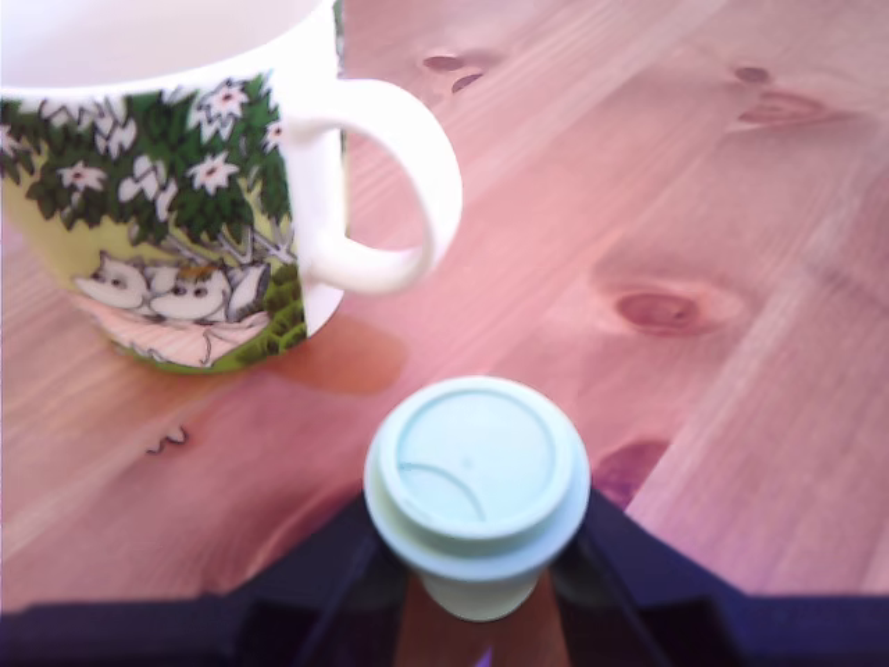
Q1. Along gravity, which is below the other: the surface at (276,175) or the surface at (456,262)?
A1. the surface at (456,262)

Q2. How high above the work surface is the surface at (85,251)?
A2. ~4.5cm

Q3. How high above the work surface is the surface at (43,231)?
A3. ~4.9cm

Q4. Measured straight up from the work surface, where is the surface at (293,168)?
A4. ~5.6cm

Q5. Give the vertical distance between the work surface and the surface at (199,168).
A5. ~6.3cm

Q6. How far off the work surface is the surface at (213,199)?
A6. ~5.6cm

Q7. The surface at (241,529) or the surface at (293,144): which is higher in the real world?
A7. the surface at (293,144)

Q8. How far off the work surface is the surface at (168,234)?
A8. ~5.0cm

